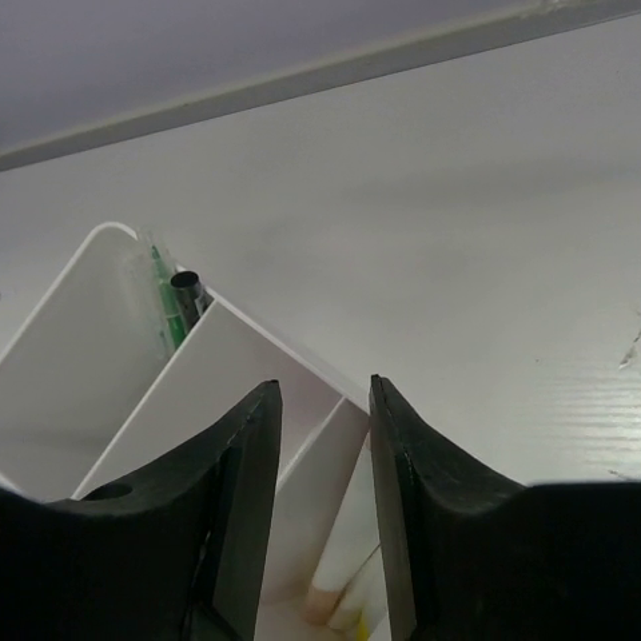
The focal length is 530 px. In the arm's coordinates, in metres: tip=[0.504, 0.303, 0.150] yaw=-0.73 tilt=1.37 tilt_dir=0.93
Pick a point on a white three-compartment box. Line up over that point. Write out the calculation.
White three-compartment box: at (83, 399)
Spot straight below the gripper: (361, 417)
Error right in the picture ≈ -0.115 m
Error up in the picture ≈ 0.019 m
Picture right, in the arm's axes = (cos(yaw), sin(yaw)) = (cos(-0.73), sin(-0.73)) = (0.745, -0.667)
Picture up, in the arm's axes = (-sin(yaw), cos(yaw)) = (0.667, 0.745)
Move = error right × picture right + error up × picture up = -0.115 × (0.745, -0.667) + 0.019 × (0.667, 0.745) = (-0.073, 0.091) m
New position = tip + move = (0.504, 0.303) + (-0.073, 0.091) = (0.431, 0.394) m
Length of the move = √((-0.073)² + 0.091²) = 0.117 m
Lined up to begin with (within 0.02 m)? 0.117 ≥ 0.02, so no
